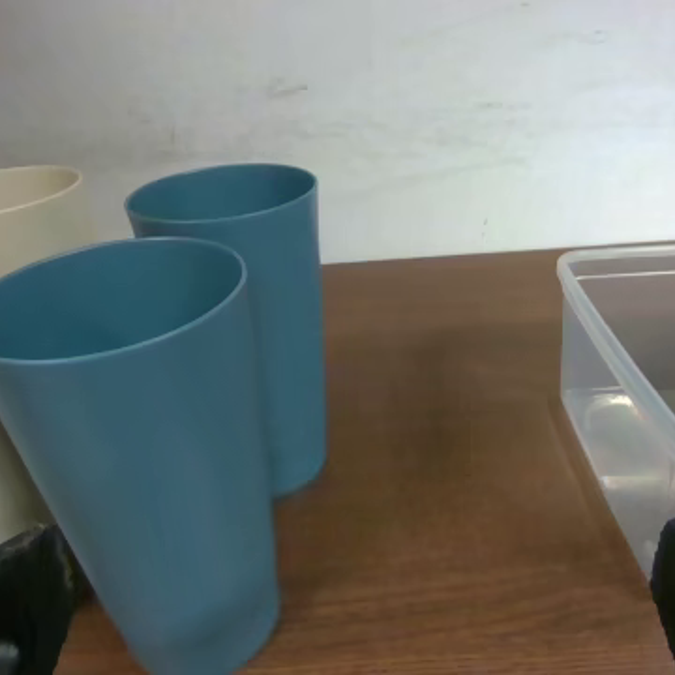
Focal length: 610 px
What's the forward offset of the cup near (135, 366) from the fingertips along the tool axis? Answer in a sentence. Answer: In the gripper's forward direction, the gap from the tips to the cup near (135, 366) measures 7.9 cm.
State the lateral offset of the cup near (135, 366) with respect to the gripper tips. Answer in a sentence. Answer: Measured left/right from the fingertips, the cup near (135, 366) sits 6.5 cm to the left.
